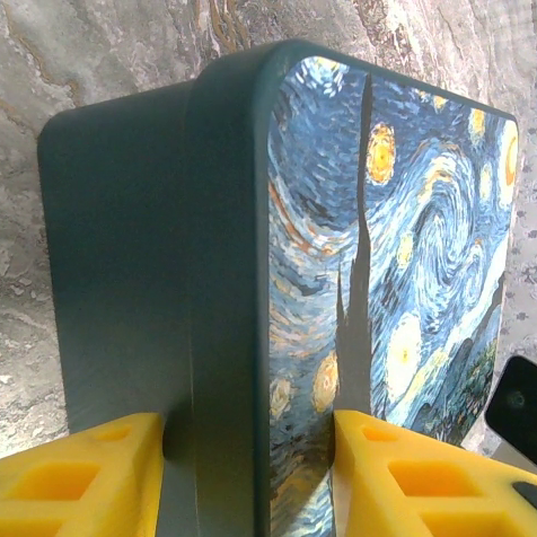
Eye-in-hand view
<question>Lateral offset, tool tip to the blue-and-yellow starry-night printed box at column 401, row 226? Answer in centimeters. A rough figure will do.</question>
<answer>4 cm right</answer>
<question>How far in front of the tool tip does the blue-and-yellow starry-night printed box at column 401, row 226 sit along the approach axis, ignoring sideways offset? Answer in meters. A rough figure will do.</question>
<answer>0.03 m</answer>
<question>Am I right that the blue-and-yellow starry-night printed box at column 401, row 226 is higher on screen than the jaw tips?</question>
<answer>yes</answer>
